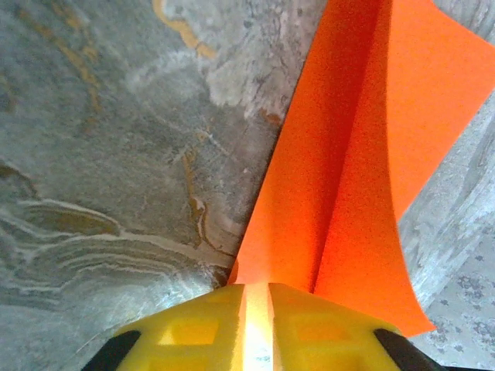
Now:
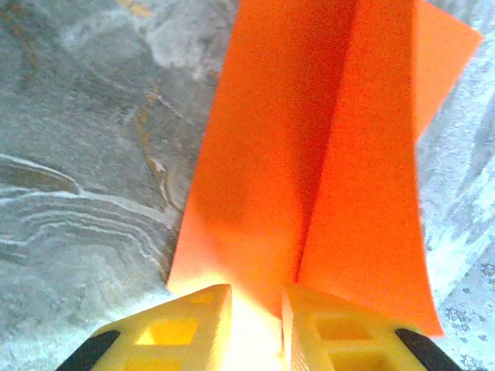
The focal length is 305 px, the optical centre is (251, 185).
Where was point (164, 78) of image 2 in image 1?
[217, 117]
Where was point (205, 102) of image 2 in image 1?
[251, 139]
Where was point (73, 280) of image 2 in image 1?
[100, 322]
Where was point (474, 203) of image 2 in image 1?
[460, 222]
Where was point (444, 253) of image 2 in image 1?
[430, 269]
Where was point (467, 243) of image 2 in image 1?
[450, 258]
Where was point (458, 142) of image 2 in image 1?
[455, 168]
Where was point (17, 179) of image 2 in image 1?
[62, 224]
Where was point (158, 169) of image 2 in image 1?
[198, 207]
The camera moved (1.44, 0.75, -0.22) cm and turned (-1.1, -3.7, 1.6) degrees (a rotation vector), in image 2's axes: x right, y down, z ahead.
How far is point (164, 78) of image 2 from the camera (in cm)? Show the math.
Match in image 1: (217, 117)
Lens distortion: small
Corrected for the turn = (217, 117) rotated by (1.1, 3.7, -1.6) degrees = (235, 112)
Parallax in x = 235 − 164 = 71 px
Pixels from centre = 235 − 251 = -16 px
Depth = (focal length × move right − pixels from centre × move ahead) / parallax = (305 × 1.44 − (-16) × (-0.22)) / 71 = (439.2 − 3.52) / 71 = 435.68 / 71 = 6.1 cm
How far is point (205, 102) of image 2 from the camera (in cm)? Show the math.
Match in image 1: (251, 139)
Lens distortion: small
Corrected for the turn = (251, 139) rotated by (1.1, 3.7, -1.6) degrees = (269, 133)
Parallax in x = 269 − 205 = 64 px
Pixels from centre = 269 − 251 = 18 px
Depth = (focal length × move right − pixels from centre × move ahead) / parallax = (305 × 1.44 − 18 × (-0.22)) / 64 = (439.2 − (-3.96)) / 64 = 443.16 / 64 = 6.9 cm
